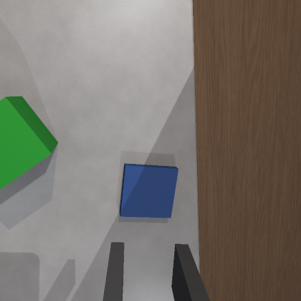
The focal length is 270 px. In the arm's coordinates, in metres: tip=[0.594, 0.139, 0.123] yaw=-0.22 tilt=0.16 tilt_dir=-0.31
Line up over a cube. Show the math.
Cube: pixel (5, 140)
Going straight down, the gripper lands at: (117, 177)
Gap right in the image ≈ -0.082 m
Gap up in the image ≈ 0.042 m
Image right, in the arm's axes = (cos(yaw), sin(yaw)) = (cos(-0.22), sin(-0.22)) = (0.976, -0.218)
Image up, in the arm's axes = (-sin(yaw), cos(yaw)) = (0.218, 0.976)
Move = gap right × image right + gap up × image up = -0.082 × (0.976, -0.218) + 0.042 × (0.218, 0.976) = (-0.071, 0.059) m
New position = tip + move = (0.594, 0.139) + (-0.071, 0.059) = (0.523, 0.198) m
Distance to move = √((-0.071)² + 0.059²) = 0.092 m
Lined up already (within 0.02 m)? 0.092 ≥ 0.02, so no
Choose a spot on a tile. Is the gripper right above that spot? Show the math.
Tile: pixel (148, 191)
Going straight down, the gripper lands at: (117, 177)
Gap right in the image ≈ 0.028 m
Gap up in the image ≈ -0.012 m
Image right, in the arm's axes = (cos(yaw), sin(yaw)) = (cos(-0.22), sin(-0.22)) = (0.976, -0.218)
Image up, in the arm's axes = (-sin(yaw), cos(yaw)) = (0.218, 0.976)
Move = gap right × image right + gap up × image up = 0.028 × (0.976, -0.218) + (-0.012) × (0.218, 0.976) = (0.025, -0.018) m
New position = tip + move = (0.594, 0.139) + (0.025, -0.018) = (0.619, 0.121) m
Distance to move = √(0.025² + (-0.018)²) = 0.031 m
Lined up (within 0.02 m)? 0.031 ≥ 0.02, so no
